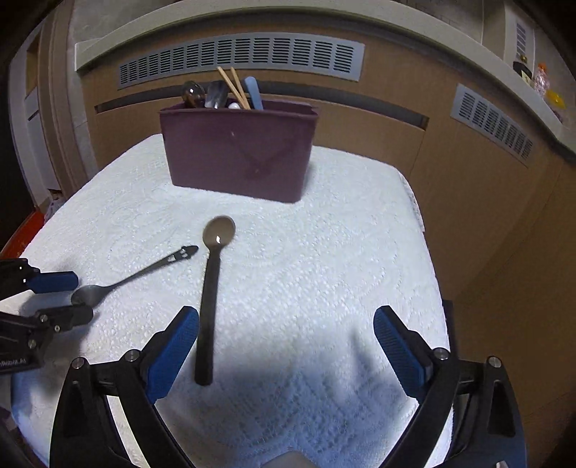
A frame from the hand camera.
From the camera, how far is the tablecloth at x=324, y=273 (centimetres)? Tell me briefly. I'd estimate 18.7 centimetres.
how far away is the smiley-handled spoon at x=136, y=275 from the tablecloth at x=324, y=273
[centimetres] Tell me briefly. roughly 16.8 centimetres
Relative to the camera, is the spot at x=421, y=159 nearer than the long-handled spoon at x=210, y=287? no
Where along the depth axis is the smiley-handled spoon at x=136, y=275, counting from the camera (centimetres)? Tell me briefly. Estimated at 16.3 centimetres.
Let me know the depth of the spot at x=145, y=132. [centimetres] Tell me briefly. It's 43.5 centimetres away.
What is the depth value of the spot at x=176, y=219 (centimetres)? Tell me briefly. It's 21.8 centimetres away.
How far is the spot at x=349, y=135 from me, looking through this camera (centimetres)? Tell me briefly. I'd estimate 37.7 centimetres.
